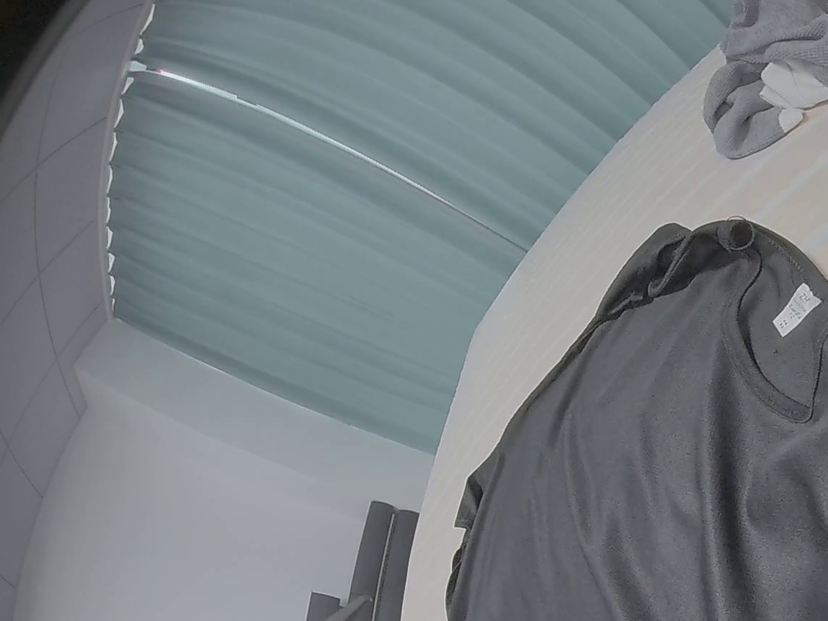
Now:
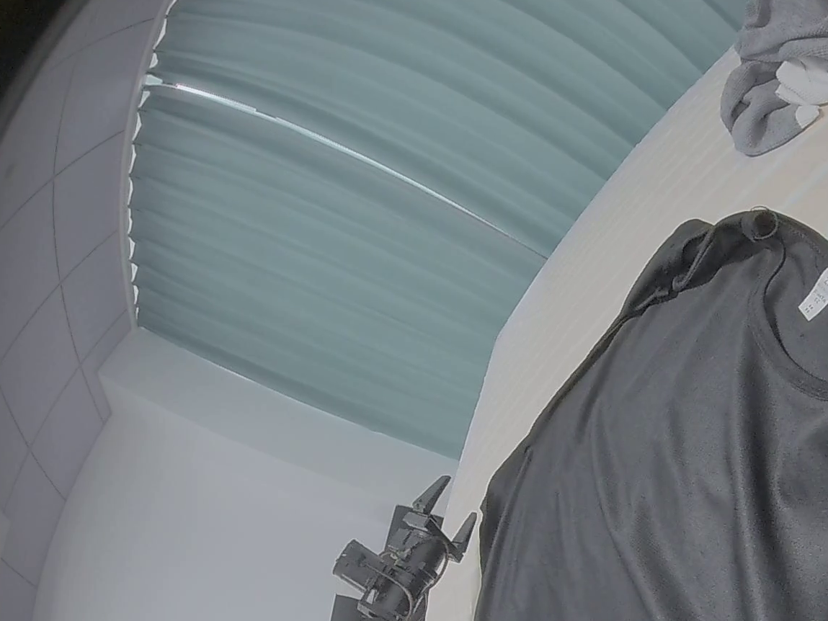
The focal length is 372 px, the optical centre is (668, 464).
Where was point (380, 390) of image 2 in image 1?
[356, 383]
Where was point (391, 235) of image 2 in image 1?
[369, 226]
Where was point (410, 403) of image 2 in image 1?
[386, 396]
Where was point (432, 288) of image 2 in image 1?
[409, 280]
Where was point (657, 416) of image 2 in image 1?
[629, 427]
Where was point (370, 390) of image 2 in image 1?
[346, 383]
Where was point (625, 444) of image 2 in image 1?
[596, 454]
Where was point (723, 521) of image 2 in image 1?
[692, 541]
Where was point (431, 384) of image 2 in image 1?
[407, 377]
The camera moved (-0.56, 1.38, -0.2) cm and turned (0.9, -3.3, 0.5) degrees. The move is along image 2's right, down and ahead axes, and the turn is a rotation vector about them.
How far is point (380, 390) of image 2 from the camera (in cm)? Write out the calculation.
Match in image 1: (356, 383)
Lens distortion: too large to triangulate
Estimated depth: about 188.8 cm
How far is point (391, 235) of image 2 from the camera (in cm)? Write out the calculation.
Match in image 1: (369, 226)
Lens distortion: too large to triangulate
Estimated depth: about 123.3 cm
